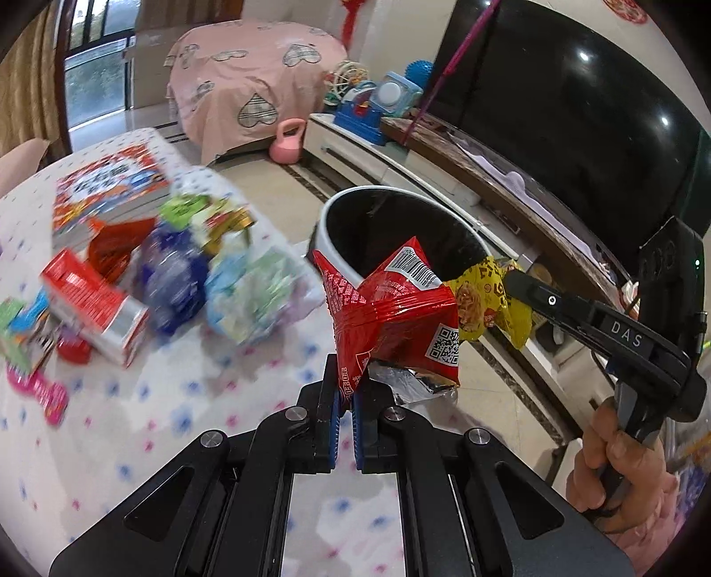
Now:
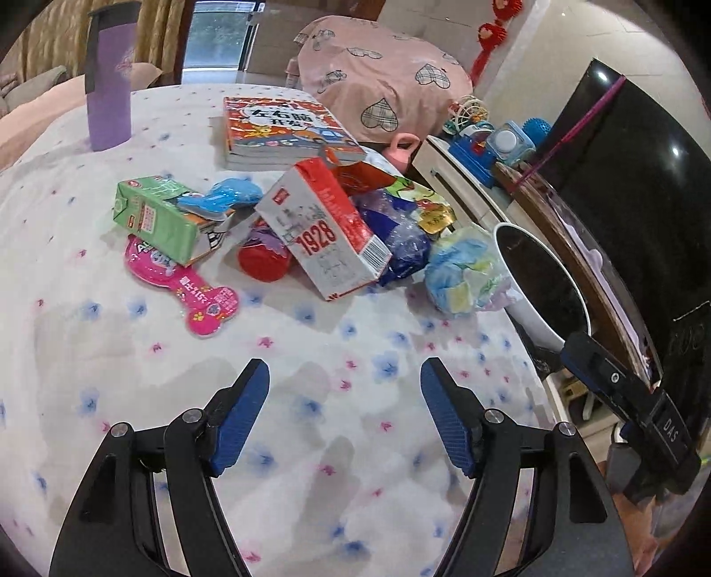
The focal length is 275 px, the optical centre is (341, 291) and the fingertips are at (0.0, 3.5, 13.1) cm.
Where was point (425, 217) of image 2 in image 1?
[212, 236]
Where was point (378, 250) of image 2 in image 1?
[126, 316]
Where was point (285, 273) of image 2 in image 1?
[91, 354]
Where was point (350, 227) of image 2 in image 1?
[99, 305]
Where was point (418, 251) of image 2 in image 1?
[186, 288]
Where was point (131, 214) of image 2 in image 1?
out of view
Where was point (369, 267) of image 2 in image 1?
[115, 339]
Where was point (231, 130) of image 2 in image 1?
[54, 221]
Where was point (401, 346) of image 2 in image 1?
[194, 396]
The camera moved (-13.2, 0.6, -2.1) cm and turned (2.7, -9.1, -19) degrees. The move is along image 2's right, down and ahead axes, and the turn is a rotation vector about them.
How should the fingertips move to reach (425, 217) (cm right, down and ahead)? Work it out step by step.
Same point in image 1: (212, 236)
Lens distortion: too large to triangulate
Depth ~ 24.4 cm
Right of the camera ~ 7.8 cm
Down from the camera ~ -7.0 cm
Offset = (right, down, depth) - fingertips = (7.8, -7.0, 24.4) - (0.0, 3.5, 13.1) = (7.8, -10.5, 11.3) cm
Between the fingers? no
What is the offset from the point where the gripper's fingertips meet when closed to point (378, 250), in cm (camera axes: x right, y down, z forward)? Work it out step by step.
Same point in image 1: (126, 316)
Lens distortion: too large to triangulate
Depth ~ 17.2 cm
Right of the camera = (x - centre x) * depth / focal length = (378 - 341) * 17.2 / 275 = 2.3 cm
Down from the camera = (y - centre y) * depth / focal length = (250 - 291) * 17.2 / 275 = -2.6 cm
Offset = (right, down, depth) - fingertips = (2.3, -2.6, 17.2) - (0.0, 3.5, 13.1) = (2.3, -6.1, 4.1) cm
Between the fingers? no
